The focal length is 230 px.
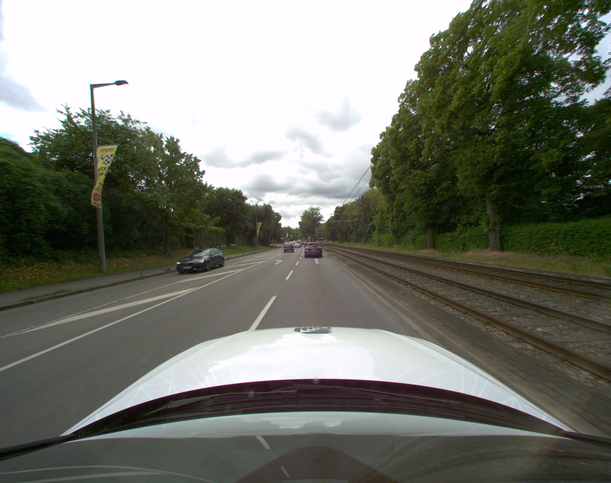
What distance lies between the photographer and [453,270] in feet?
36.1

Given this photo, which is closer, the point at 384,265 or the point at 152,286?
the point at 152,286

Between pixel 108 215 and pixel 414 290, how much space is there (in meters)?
17.8

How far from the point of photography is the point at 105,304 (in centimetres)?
661

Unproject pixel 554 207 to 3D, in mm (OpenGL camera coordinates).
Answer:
(13040, 1736, -12202)

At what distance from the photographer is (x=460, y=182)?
17.2 meters

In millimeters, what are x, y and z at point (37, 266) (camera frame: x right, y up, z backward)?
(-13522, -1277, -11358)

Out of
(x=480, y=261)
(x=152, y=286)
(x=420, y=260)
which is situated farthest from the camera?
(x=420, y=260)

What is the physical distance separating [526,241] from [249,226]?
42.3 metres

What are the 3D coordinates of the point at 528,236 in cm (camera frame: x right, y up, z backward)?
(1212, 19, -1265)

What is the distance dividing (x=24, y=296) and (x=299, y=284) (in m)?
9.94

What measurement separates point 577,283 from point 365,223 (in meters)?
46.2

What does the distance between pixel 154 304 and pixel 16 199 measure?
34.7 ft

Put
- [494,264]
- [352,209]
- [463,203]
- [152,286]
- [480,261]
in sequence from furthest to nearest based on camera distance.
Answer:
[352,209] > [463,203] > [480,261] > [494,264] > [152,286]

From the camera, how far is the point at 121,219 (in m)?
16.7

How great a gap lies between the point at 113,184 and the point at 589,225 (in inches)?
1133

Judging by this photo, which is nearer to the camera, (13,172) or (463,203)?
(13,172)

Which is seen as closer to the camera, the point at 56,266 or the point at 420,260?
the point at 56,266

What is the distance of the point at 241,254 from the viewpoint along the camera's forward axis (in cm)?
3623

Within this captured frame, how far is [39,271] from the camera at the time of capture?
36.5 feet

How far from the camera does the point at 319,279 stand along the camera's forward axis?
9257mm

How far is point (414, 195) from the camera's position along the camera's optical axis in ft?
71.3

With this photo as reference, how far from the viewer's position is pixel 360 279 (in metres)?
9.13
